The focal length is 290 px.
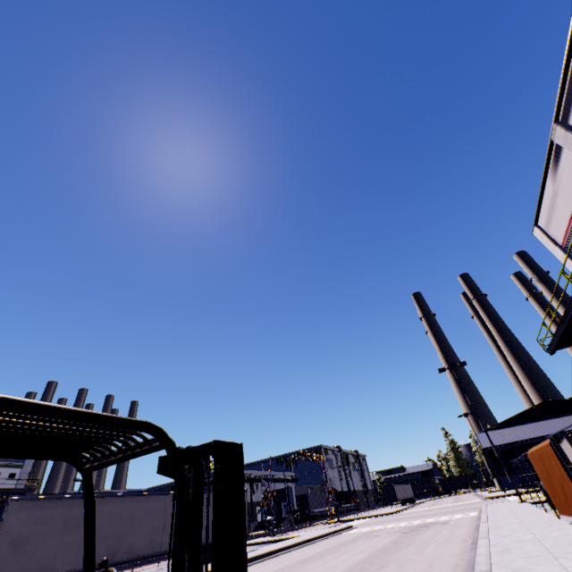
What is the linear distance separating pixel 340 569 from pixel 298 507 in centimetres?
4970

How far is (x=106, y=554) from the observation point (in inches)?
523

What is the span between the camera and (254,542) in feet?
86.5

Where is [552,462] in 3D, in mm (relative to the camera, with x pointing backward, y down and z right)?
(-8422, 5198, 7856)

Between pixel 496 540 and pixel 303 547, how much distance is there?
1436 cm

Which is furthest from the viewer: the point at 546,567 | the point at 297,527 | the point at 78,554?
the point at 297,527

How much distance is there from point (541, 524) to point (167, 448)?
15.1 m

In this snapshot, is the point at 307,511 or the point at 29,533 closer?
the point at 29,533

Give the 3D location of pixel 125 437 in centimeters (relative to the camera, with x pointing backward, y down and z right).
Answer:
(-172, 91, -96)

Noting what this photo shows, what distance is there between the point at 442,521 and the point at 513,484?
5.87 metres

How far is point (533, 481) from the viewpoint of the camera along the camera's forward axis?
141ft

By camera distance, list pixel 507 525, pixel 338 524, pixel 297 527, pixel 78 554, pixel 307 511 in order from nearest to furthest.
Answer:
pixel 507 525, pixel 78 554, pixel 338 524, pixel 297 527, pixel 307 511

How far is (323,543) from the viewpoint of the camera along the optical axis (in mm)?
18641

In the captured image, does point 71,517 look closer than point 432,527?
Yes

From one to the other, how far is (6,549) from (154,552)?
22.3 feet

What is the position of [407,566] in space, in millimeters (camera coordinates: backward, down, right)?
(-8867, 8687, 3782)

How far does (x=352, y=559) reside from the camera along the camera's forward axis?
11.4m

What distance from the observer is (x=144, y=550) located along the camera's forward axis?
14609mm

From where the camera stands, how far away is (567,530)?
847 cm

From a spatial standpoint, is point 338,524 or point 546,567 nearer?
point 546,567

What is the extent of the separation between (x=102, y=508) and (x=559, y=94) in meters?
29.2

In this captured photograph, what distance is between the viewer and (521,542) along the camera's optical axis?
799 cm

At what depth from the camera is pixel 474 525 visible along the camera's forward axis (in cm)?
1500
